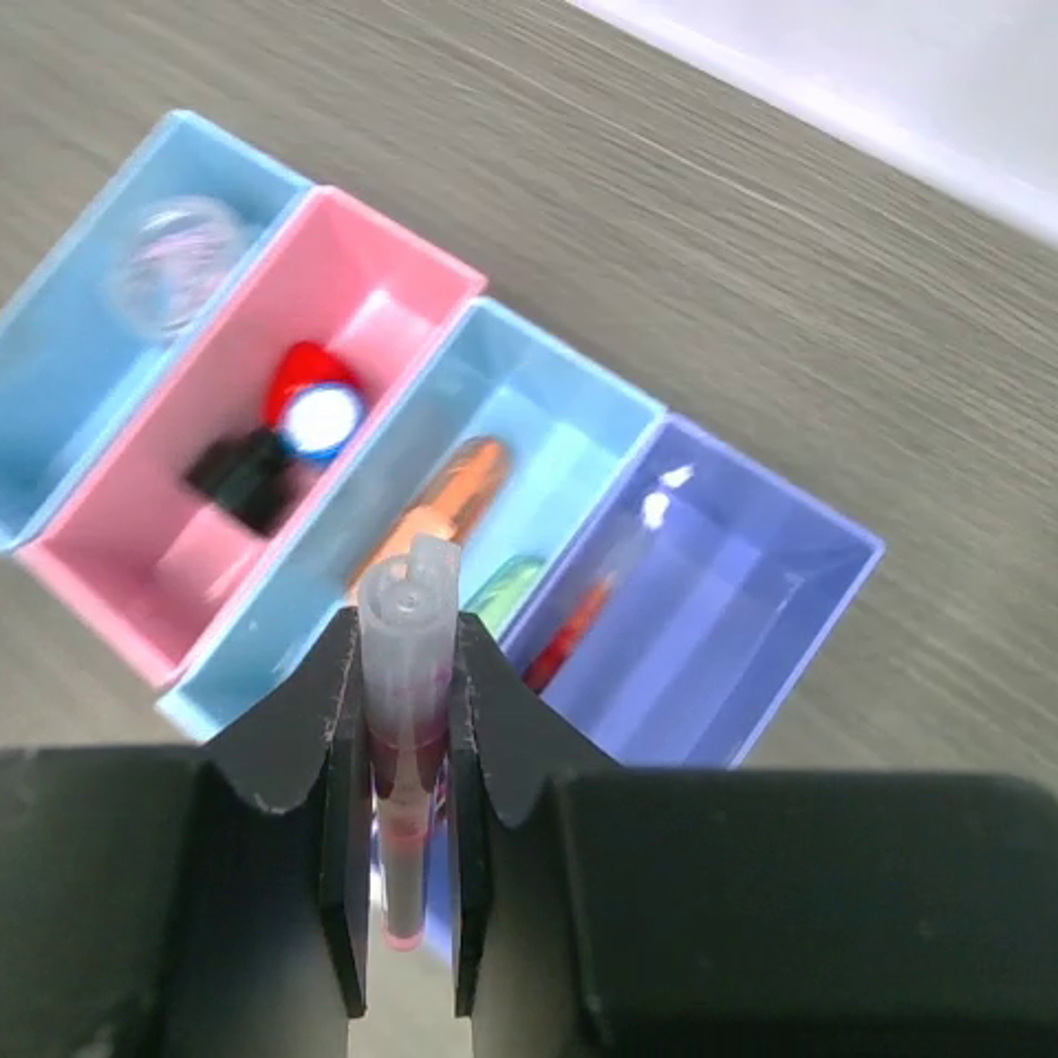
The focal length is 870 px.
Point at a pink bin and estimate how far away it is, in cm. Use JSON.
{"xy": [144, 556], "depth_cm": 34.7}
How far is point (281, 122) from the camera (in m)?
0.404
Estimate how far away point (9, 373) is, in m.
0.334
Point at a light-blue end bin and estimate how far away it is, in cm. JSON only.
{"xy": [56, 375], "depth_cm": 35.1}
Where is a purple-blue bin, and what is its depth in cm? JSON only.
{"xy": [750, 567], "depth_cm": 31.5}
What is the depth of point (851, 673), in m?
0.305
